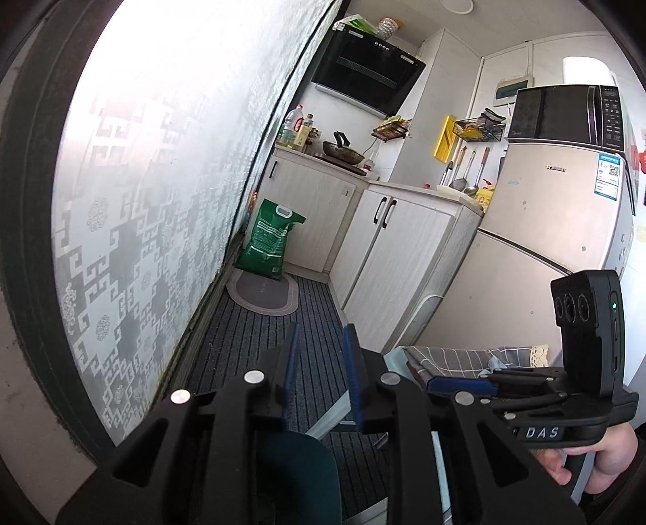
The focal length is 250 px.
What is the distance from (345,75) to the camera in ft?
4.693

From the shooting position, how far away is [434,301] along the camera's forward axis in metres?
0.708

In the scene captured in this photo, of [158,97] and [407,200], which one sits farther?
[407,200]

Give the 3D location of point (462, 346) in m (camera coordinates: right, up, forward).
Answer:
(0.363, -0.200, 0.539)

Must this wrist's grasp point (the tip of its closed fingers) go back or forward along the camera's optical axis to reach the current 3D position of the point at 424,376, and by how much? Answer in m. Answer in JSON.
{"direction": "forward", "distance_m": 0.114}

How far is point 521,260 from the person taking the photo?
0.432 meters

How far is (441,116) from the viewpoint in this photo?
1.289 meters

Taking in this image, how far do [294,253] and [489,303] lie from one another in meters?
1.188

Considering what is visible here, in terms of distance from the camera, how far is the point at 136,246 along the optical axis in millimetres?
221

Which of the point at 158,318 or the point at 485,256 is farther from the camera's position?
the point at 485,256

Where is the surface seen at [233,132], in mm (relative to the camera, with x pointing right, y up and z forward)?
(-187, 291, 457)

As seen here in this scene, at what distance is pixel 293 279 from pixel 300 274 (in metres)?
0.090

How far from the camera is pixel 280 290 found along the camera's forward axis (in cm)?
130.5

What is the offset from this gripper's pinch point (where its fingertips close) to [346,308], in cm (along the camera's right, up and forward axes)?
(12.2, -16.1, 104.8)

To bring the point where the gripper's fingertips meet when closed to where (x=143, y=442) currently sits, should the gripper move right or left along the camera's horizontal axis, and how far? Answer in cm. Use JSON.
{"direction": "left", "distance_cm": 5.0}

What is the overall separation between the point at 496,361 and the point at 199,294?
2.454 ft

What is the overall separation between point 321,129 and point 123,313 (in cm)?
182.0

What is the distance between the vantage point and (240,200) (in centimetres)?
92.2

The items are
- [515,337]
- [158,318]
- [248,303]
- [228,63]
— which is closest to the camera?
[228,63]

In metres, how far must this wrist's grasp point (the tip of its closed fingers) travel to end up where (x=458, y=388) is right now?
0.122

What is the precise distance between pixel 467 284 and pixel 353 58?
1719mm

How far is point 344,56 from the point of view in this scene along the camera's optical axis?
4.283 feet

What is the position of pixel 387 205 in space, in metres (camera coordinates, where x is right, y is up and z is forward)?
(0.293, 0.271, 1.038)

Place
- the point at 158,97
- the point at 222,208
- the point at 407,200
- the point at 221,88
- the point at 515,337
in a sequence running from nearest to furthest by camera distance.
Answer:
the point at 158,97 → the point at 221,88 → the point at 515,337 → the point at 222,208 → the point at 407,200

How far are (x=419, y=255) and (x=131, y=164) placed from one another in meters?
0.761

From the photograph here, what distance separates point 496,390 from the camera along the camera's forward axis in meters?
0.136
